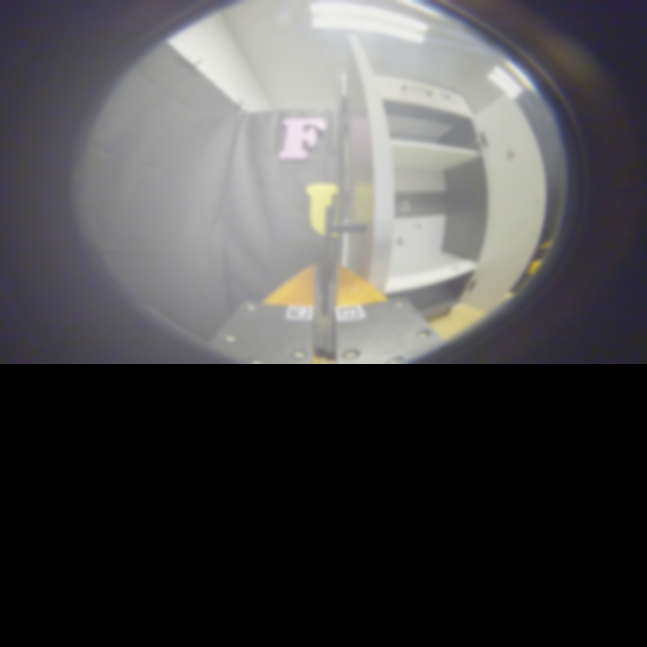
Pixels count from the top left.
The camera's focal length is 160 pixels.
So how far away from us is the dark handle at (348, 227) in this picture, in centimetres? 13 centimetres
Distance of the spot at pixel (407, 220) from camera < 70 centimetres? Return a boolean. true
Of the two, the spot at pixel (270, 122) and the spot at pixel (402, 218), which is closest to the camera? the spot at pixel (402, 218)
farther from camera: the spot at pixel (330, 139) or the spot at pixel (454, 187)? the spot at pixel (330, 139)
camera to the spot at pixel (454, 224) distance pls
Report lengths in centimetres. 35 centimetres
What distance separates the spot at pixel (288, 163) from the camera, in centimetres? 69 centimetres
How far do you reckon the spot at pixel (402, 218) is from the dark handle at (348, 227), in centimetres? 39 centimetres
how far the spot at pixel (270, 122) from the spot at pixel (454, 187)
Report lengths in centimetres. 84 centimetres
